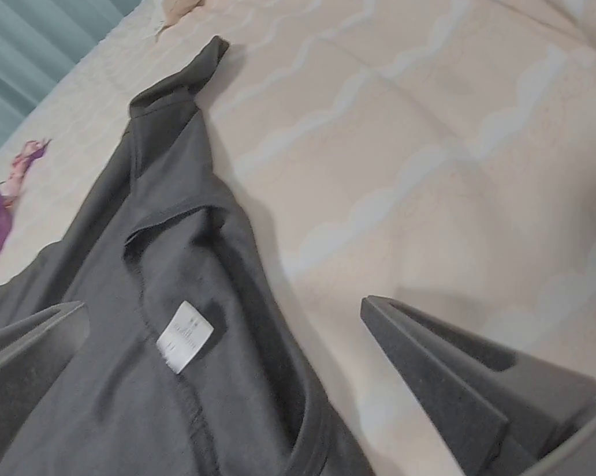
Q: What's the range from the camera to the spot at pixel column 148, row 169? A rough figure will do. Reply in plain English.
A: By my estimate, the spot at pixel column 148, row 169 is 23 centimetres from the camera.
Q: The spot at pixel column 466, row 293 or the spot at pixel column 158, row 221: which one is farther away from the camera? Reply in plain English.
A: Comparing how far the spot at pixel column 466, row 293 and the spot at pixel column 158, row 221 are from the camera, the farther is the spot at pixel column 158, row 221.
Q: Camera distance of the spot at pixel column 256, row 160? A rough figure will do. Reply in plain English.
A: The camera is separated from the spot at pixel column 256, row 160 by 19 centimetres.
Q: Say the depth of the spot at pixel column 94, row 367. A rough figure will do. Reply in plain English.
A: The camera is separated from the spot at pixel column 94, row 367 by 17 centimetres.
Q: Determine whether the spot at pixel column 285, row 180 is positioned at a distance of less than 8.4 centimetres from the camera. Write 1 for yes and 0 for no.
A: 0
